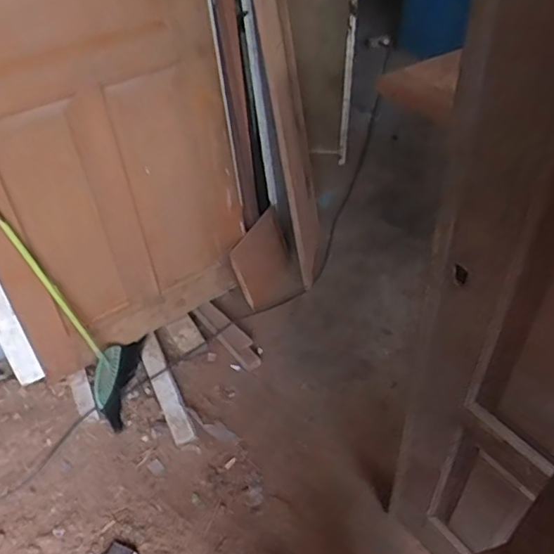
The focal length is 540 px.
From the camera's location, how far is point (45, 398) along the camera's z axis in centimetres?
170.4

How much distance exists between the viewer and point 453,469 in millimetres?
1045

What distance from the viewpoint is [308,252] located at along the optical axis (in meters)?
2.22

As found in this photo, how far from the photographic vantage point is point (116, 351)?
5.915 feet

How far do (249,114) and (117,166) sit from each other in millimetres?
594

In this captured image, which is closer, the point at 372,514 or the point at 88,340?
the point at 372,514

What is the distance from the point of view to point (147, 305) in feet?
6.18

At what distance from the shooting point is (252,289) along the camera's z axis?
2.11 m

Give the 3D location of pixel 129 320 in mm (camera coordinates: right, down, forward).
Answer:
(-512, 153, 1838)

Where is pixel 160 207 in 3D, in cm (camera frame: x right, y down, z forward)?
(-38.9, -22.8, 178.8)

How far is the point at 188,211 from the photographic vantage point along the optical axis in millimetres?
1852

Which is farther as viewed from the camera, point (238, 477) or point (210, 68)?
point (210, 68)

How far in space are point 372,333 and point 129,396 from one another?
88.0cm

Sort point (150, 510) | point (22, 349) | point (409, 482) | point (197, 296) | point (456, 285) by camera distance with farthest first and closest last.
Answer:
point (197, 296), point (22, 349), point (150, 510), point (409, 482), point (456, 285)

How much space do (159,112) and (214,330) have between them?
77.1cm

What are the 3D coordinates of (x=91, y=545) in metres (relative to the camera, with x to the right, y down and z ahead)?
(-0.485, 0.701, 1.353)

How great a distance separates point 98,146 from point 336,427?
1.12 metres

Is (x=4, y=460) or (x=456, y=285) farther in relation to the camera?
(x=4, y=460)

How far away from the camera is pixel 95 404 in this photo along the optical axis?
168.1 cm

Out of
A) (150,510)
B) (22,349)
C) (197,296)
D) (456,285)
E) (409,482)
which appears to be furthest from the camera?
(197,296)

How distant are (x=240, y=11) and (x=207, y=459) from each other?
1.48 metres

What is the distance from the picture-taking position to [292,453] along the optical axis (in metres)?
1.63

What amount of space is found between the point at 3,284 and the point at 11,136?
0.43 meters
